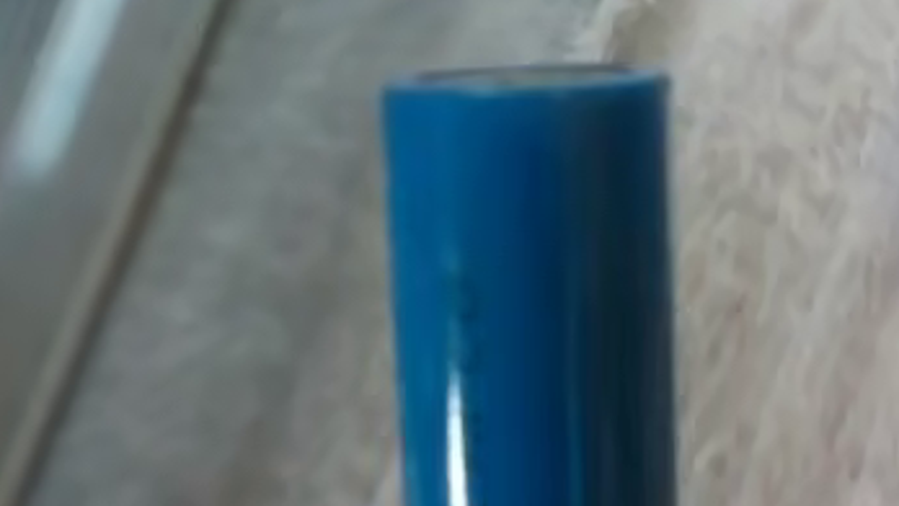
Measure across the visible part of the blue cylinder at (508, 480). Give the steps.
True span ≈ 1.4 cm
Endpoints: (406, 484), (672, 476)
Span in pixels = sqrt((672 - 406)^2 + (484 - 476)^2) = 266 px
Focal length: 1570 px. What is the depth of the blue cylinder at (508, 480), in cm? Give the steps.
Distance from the camera = focal length * true span / span in pixels = 1570 * 1.4 / 266 = 8.3 cm
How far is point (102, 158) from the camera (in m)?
0.251
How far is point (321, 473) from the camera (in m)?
0.289
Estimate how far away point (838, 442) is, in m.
0.269
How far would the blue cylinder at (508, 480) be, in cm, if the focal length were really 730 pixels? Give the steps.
Distance from the camera = focal length * true span / span in pixels = 730 * 1.4 / 266 = 3.8 cm
